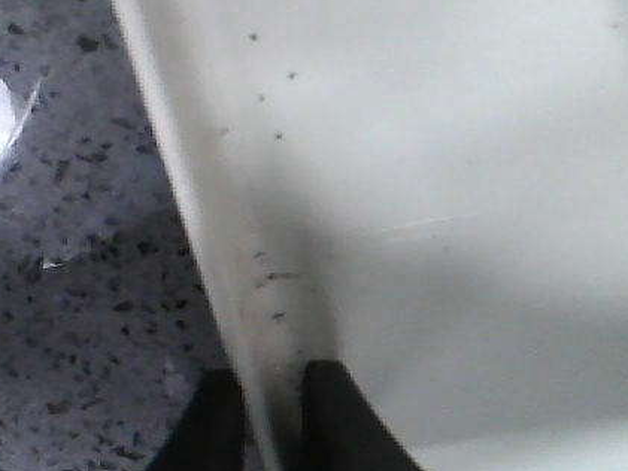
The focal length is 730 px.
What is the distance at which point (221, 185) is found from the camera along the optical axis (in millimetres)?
118

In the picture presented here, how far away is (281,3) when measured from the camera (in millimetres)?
112

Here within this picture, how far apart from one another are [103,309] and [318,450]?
45mm

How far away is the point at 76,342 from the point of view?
0.12m

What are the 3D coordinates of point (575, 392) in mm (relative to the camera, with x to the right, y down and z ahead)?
(45, 27, 130)

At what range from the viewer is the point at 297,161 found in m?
0.12

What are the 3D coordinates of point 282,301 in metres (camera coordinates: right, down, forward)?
(-0.005, 0.011, 0.123)

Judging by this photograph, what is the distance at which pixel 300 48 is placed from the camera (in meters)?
0.11

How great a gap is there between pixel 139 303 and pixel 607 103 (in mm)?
82

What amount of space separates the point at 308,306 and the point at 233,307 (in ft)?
0.04

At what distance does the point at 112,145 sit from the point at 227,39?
25 millimetres

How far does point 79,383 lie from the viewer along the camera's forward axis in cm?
12.5

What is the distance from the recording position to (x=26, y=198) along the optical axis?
117 mm

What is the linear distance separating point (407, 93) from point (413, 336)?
0.04m

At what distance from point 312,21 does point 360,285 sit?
0.142ft

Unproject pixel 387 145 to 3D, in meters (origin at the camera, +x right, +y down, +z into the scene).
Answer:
(0.012, -0.014, 0.118)

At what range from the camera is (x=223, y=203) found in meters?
0.12

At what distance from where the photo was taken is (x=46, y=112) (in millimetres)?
114
